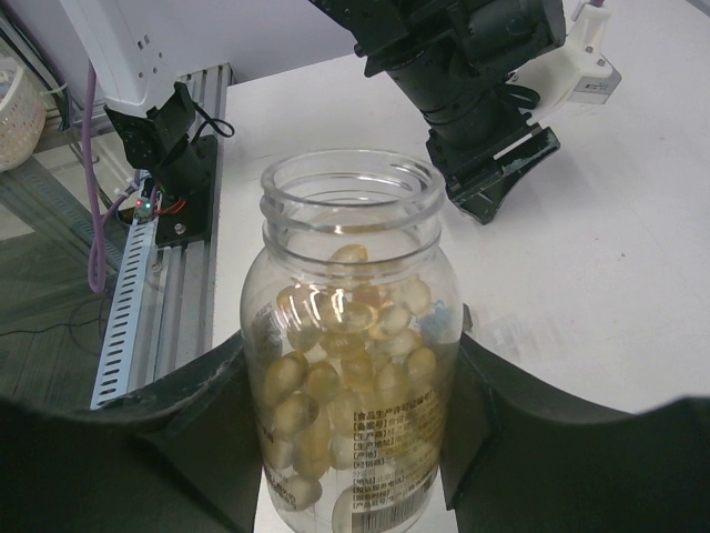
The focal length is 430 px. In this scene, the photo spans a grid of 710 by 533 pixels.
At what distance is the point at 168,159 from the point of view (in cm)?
51.5

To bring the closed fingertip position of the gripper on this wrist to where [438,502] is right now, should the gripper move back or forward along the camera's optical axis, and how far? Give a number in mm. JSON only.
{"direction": "forward", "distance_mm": 170}

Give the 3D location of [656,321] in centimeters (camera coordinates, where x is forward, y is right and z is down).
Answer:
(36.5, 25.6, 4.4)

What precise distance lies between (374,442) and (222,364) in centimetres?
3.7

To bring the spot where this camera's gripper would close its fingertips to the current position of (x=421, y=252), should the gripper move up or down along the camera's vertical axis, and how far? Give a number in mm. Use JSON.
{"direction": "up", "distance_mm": 21}

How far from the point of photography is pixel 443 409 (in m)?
0.103

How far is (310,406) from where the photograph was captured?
8.8 centimetres

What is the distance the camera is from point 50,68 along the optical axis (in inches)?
28.44

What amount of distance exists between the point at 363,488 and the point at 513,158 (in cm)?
33.5

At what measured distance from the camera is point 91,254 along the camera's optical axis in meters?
0.534

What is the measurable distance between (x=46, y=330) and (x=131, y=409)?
125.3 cm

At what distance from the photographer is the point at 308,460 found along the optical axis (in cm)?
9.5

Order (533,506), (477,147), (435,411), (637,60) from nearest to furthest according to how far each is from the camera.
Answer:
(533,506), (435,411), (477,147), (637,60)

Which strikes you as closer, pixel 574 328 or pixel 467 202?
pixel 574 328

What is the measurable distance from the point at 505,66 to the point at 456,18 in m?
0.046

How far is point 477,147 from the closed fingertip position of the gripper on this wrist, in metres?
0.265

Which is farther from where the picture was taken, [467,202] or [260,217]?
[260,217]

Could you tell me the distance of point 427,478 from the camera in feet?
0.356

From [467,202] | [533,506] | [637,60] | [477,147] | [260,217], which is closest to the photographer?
[533,506]

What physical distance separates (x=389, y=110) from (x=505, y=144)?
286 mm

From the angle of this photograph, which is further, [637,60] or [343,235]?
[637,60]

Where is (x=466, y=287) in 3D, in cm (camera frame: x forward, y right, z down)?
(41.9, 10.6, 1.7)

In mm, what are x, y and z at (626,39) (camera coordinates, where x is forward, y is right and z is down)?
(599, 378, -322)

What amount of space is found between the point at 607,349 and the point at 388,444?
13.27 inches

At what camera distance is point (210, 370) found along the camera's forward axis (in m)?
0.093

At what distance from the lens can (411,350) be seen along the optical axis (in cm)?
8.6

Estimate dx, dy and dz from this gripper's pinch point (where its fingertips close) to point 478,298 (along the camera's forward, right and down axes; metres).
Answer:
(0.260, 0.117, 0.009)
